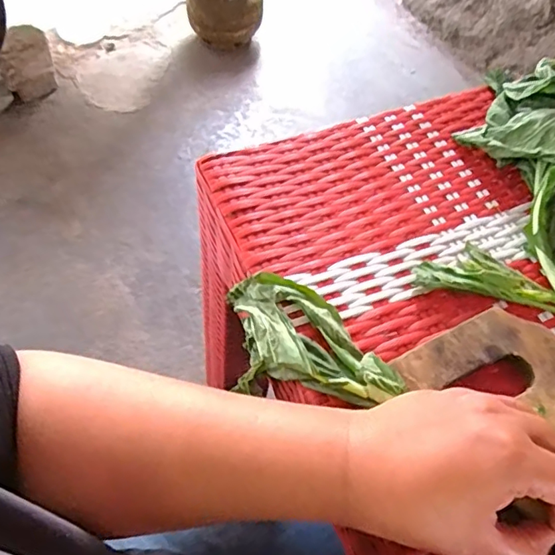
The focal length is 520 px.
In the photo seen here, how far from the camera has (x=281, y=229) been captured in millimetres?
422

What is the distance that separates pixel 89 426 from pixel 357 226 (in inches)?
10.05

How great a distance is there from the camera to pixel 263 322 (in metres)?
0.368

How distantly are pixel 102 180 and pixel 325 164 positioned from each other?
101.5cm

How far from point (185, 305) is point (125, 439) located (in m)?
0.936

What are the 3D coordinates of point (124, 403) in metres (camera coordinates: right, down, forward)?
(-0.087, 0.071, 0.299)

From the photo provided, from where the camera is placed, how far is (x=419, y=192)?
0.461 m

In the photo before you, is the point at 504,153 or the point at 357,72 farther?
the point at 357,72

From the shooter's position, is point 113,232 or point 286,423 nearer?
point 286,423

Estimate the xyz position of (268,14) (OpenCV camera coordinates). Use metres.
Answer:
(-0.038, -1.109, 2.143)

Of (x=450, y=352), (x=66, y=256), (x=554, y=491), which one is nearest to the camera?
(x=554, y=491)

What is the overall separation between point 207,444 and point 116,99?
4.500 feet

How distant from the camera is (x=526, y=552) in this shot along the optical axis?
0.283 meters

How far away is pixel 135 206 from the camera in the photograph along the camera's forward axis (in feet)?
4.294

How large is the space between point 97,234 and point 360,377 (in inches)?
41.42

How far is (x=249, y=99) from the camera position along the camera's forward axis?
63.45 inches

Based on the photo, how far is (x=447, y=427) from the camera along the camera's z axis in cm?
28.4

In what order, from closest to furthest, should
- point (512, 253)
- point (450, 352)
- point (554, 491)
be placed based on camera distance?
point (554, 491)
point (450, 352)
point (512, 253)

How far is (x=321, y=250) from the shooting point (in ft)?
1.366

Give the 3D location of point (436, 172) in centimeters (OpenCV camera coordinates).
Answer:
(14.5, -9.6, 47.7)

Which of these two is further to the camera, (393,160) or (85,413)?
(393,160)

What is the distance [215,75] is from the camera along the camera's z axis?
1638 millimetres

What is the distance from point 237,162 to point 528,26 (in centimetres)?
147.0
